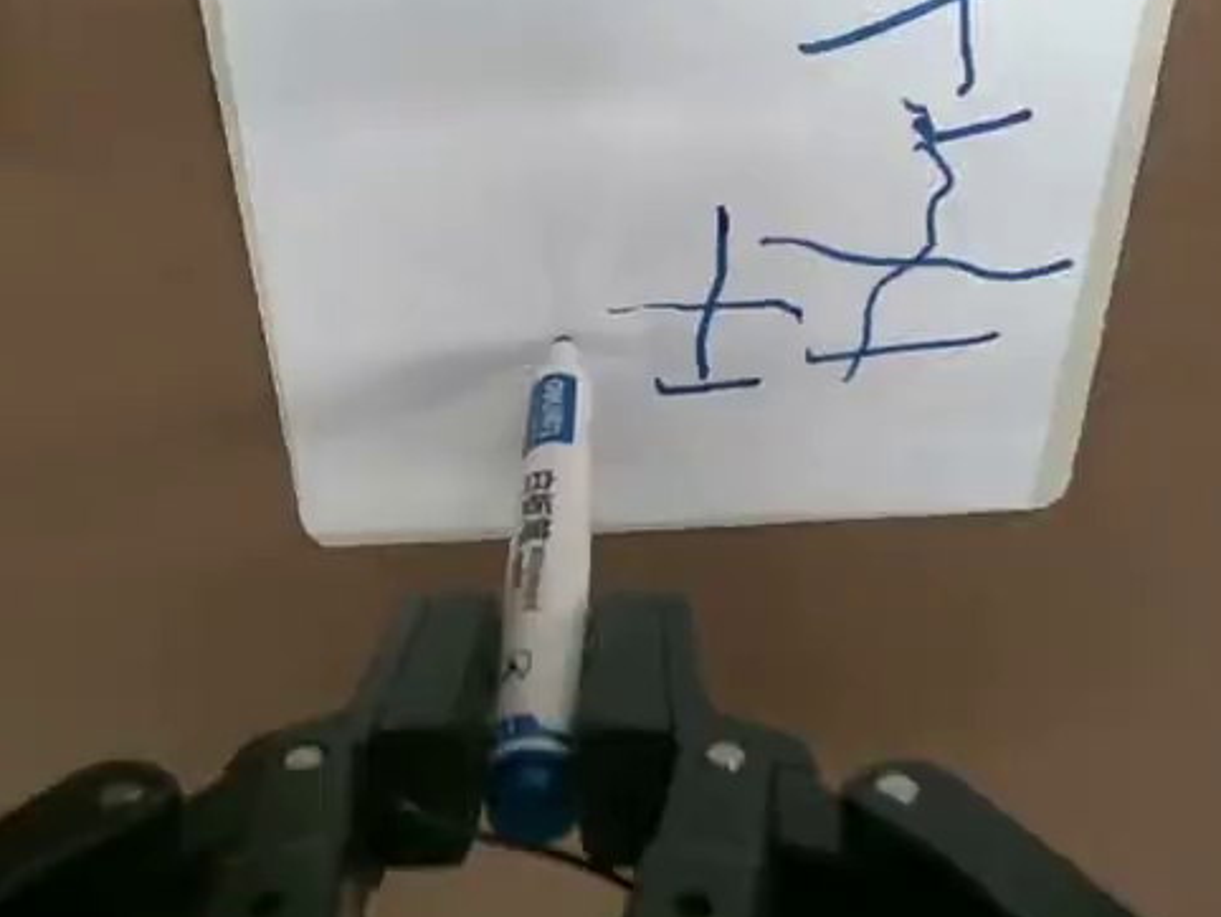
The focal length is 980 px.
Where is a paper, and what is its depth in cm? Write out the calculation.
Pixel: (550, 21)
Opposite edges: (226, 131), (1146, 131)
Span in pixels = 1146 - 226 = 920 px
Actual span ~ 22.1 cm
Depth = focal length * actual span / span in pixels = 980 * 22.1 / 920 = 23.5 cm
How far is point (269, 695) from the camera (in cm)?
30.8
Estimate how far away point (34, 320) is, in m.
0.248
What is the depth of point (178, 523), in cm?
27.7
